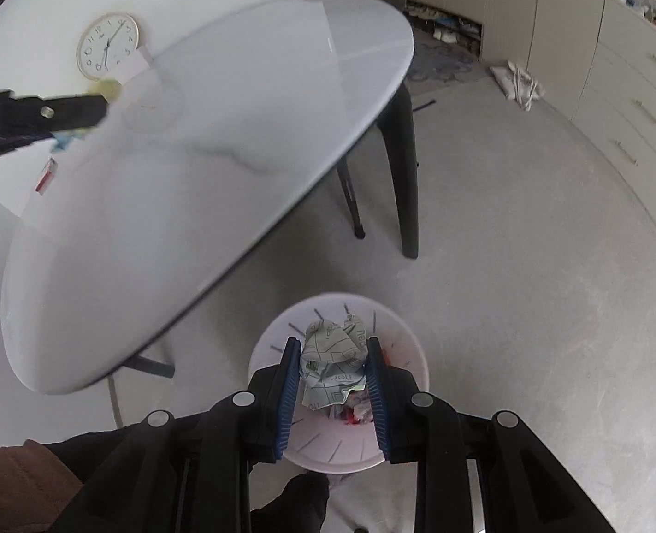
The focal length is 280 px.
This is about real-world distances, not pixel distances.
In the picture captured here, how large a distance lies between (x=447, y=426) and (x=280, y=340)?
39.4 centimetres

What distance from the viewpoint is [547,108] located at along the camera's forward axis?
3.723 feet

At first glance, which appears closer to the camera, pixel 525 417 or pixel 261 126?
pixel 261 126

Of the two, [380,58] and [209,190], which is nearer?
[209,190]

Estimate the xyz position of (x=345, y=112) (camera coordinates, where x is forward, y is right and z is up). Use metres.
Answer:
(0.244, 0.016, 0.148)

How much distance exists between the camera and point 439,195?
41.10 inches

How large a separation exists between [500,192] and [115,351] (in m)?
1.265

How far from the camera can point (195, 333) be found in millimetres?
1030

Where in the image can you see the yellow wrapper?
(110, 87)

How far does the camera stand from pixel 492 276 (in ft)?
2.860

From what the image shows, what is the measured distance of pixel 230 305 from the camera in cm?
104.2

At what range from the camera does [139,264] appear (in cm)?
22.6

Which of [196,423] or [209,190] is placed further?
[209,190]

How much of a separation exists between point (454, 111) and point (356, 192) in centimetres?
76.4

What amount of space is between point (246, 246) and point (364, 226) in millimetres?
882

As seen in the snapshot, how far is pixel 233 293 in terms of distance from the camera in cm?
106.0

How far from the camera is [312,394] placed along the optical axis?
0.127 m

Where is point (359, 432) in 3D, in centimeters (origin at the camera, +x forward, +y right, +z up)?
(45.1, 5.7, -29.9)

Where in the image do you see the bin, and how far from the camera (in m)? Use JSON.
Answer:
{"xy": [406, 341], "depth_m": 0.381}
